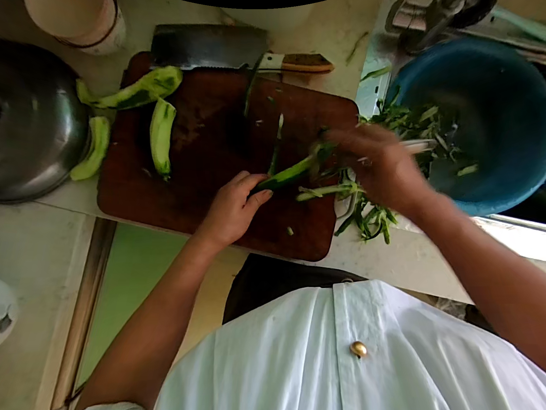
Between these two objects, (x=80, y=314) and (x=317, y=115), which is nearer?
(x=317, y=115)

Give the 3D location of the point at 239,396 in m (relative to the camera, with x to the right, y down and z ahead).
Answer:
(-0.021, 0.121, 0.156)

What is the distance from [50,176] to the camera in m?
0.414

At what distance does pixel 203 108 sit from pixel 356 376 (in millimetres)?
410

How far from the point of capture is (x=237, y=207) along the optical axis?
12.53 inches

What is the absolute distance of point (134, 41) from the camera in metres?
0.437

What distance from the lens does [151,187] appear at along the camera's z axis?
408 mm

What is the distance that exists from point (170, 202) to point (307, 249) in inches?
9.52

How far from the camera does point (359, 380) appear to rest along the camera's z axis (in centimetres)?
16.2

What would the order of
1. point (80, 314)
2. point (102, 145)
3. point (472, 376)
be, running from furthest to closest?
point (80, 314), point (102, 145), point (472, 376)

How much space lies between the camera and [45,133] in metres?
0.390

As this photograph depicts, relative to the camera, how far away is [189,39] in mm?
428

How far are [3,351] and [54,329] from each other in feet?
0.259

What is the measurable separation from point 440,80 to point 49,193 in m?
0.795

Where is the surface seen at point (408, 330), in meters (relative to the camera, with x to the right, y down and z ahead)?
(0.105, 0.098, 0.192)

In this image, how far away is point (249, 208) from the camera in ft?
1.082

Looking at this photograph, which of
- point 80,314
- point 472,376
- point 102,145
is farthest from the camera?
point 80,314

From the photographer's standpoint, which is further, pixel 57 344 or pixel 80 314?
pixel 80 314

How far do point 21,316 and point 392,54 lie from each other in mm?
817

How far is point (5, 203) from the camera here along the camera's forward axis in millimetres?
430

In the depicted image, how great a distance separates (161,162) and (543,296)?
473mm

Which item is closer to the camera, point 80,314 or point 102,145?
point 102,145

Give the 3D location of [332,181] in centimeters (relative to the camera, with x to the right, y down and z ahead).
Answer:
(10.0, -3.9, 41.2)
